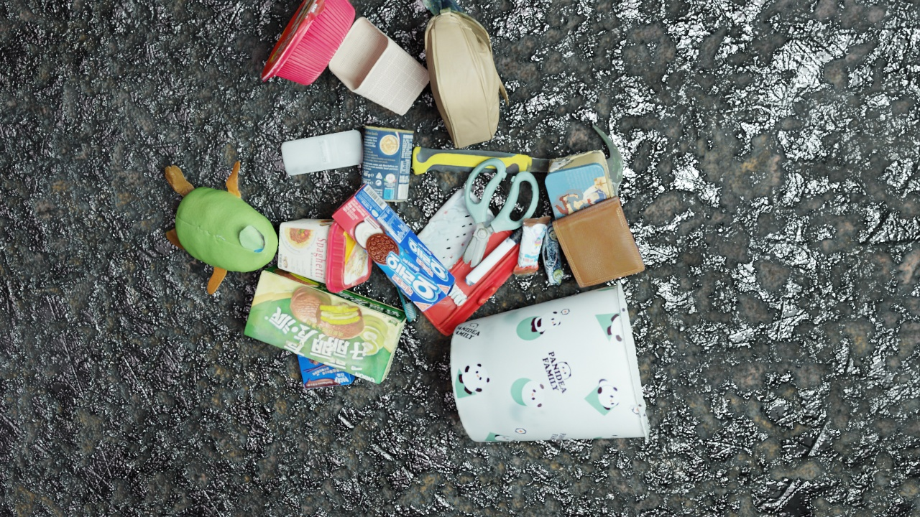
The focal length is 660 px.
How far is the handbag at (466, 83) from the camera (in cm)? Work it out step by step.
Edges: (440, 0), (484, 141)
Physical size ≈ 20.8 cm
Apparent size = √((484 − 440)² + (141 − 0)²) = 148 px
Depth = focal length × physical size / apparent size = 660 × 20.8 / 148 = 92.8 cm
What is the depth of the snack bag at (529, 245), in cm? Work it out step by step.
Edges: (537, 218), (523, 275)
Physical size ≈ 8.9 cm
Apparent size = √((537 − 523)² + (275 − 218)²) = 59 px
Depth = focal length × physical size / apparent size = 660 × 8.9 / 59 = 99.6 cm
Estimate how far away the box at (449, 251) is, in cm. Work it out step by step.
Edges: (512, 230), (429, 321)
Physical size ≈ 19.8 cm
Apparent size = √((512 − 429)² + (321 − 230)²) = 123 px
Depth = focal length × physical size / apparent size = 660 × 19.8 / 123 = 106.2 cm
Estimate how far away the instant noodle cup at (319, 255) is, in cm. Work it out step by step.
Edges: (279, 233), (370, 273)
Physical size ≈ 16.0 cm
Apparent size = √((370 − 279)² + (273 − 233)²) = 99 px
Depth = focal length × physical size / apparent size = 660 × 16.0 / 99 = 106.7 cm
